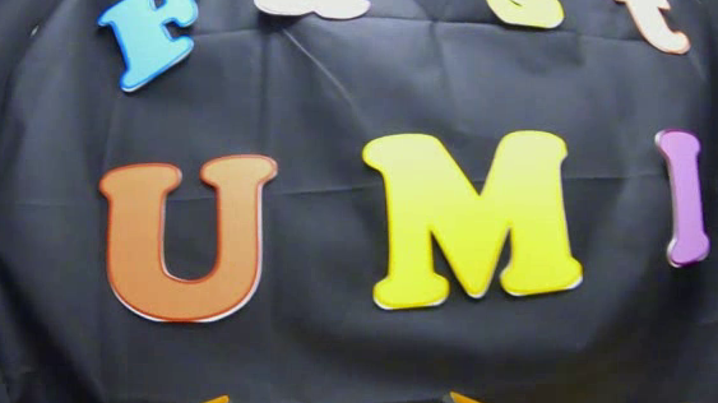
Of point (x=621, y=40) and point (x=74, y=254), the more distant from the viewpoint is point (x=621, y=40).
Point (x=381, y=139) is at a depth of 63.5 cm.
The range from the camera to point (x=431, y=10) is 73.2 cm.
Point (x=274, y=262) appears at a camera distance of 58.5 cm.
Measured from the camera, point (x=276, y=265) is 58.3 cm away.
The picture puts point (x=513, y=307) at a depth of 57.0 cm.
